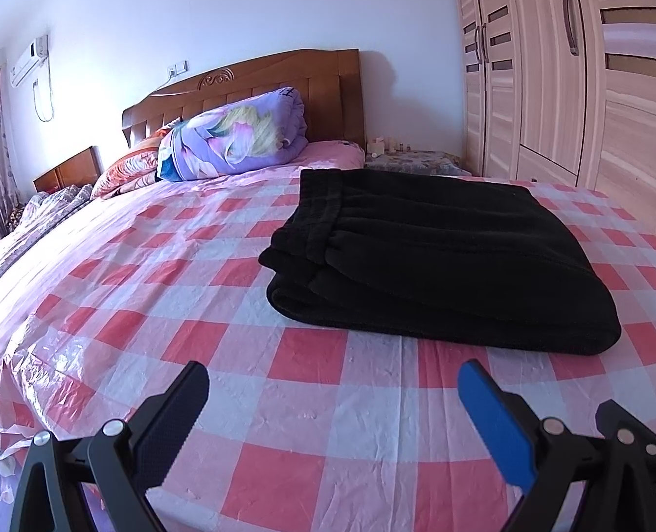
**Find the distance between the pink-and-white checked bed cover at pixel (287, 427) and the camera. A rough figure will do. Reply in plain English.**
183 mm or so.

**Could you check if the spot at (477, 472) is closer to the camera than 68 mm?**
no

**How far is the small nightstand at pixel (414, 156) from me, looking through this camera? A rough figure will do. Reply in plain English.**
Depth: 1597 mm.

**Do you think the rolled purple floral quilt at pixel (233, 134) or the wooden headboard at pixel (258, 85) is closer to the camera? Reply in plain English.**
Looks like the rolled purple floral quilt.

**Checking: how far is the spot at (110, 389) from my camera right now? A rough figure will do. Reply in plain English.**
Close to 213 mm.

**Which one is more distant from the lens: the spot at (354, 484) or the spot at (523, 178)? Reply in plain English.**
That's the spot at (523, 178).

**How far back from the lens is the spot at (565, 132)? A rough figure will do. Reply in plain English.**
About 597 mm.

